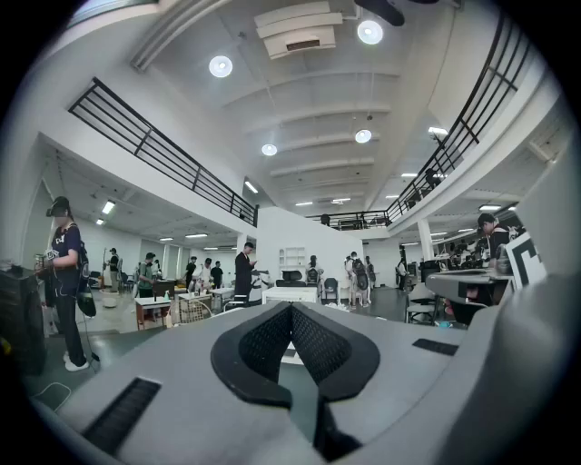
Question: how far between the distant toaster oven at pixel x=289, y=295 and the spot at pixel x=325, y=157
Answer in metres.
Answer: 6.76 m

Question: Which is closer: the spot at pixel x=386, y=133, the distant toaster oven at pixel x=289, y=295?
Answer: the distant toaster oven at pixel x=289, y=295

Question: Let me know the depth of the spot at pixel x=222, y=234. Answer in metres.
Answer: 5.28 m

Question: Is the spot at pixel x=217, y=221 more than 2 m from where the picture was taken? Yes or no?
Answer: yes

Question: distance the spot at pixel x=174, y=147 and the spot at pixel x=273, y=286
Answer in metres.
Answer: 4.86 m

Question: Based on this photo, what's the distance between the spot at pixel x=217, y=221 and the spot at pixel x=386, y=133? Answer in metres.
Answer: 6.79 m

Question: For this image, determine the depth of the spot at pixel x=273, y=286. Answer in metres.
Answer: 4.51 m

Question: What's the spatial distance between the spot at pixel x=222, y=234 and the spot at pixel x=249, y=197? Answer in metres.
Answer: 3.18 m

